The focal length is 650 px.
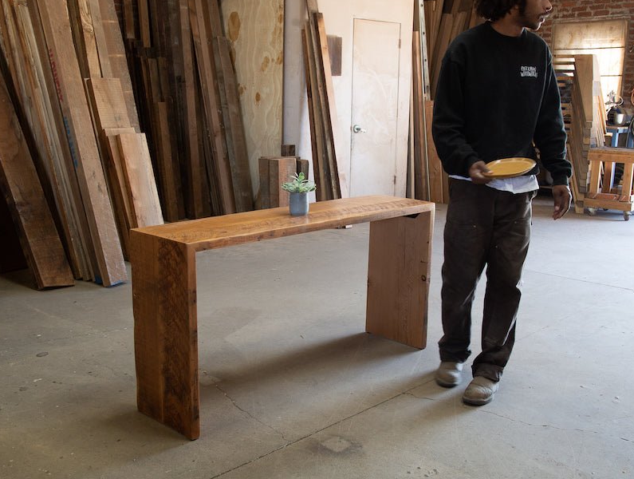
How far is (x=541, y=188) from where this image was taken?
28.8 ft

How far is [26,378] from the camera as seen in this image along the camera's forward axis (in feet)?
9.58

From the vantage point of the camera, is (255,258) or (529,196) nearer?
(529,196)

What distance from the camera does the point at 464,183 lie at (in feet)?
9.00

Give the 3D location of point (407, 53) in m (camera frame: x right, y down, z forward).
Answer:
(1.01, -2.07, 7.27)

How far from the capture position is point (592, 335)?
365 centimetres

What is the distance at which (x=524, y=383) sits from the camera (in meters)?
3.01

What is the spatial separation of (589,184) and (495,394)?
5151mm

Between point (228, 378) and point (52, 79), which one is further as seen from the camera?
point (52, 79)

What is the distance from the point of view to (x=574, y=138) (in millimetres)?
7716

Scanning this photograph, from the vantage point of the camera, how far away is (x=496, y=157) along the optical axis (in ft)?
8.82

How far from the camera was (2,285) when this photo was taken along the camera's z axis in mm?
4320

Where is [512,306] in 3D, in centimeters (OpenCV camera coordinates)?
(85, 29, 284)

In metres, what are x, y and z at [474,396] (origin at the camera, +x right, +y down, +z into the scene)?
(0.67, 0.67, 2.76)

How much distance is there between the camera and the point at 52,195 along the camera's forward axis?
457cm

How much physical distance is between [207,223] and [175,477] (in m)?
1.00

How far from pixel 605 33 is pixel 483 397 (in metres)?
7.42

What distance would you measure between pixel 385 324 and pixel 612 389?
114 centimetres

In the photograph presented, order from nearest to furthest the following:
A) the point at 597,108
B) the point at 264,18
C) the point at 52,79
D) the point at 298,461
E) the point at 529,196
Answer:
the point at 298,461 → the point at 529,196 → the point at 52,79 → the point at 264,18 → the point at 597,108

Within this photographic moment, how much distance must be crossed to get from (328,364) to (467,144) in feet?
4.13

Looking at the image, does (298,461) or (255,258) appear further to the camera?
(255,258)

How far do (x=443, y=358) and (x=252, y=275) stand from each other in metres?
2.00

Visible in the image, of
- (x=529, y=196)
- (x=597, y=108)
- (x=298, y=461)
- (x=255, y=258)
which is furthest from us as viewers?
(x=597, y=108)
